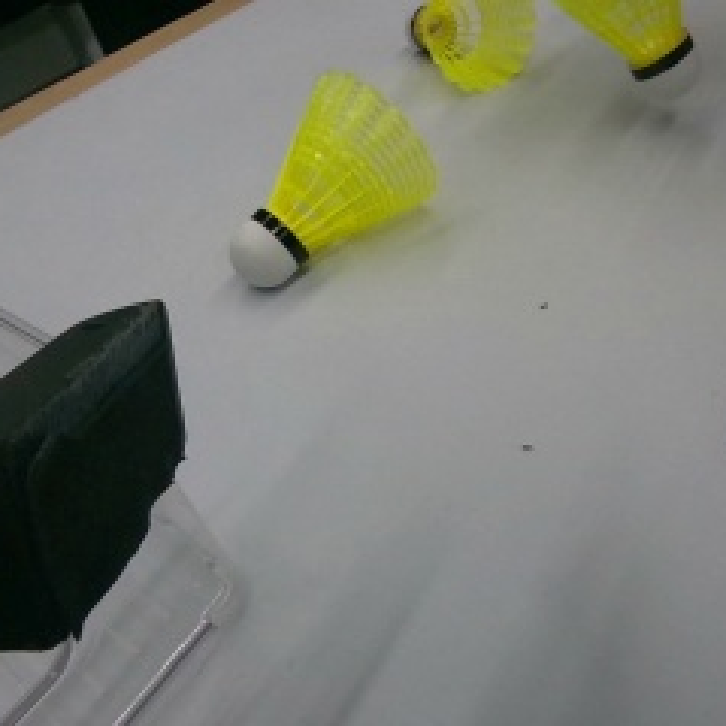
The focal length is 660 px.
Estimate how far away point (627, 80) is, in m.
0.344
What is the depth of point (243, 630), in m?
0.165
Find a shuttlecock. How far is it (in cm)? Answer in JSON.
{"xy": [473, 34], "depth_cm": 36.0}
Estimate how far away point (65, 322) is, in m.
0.263
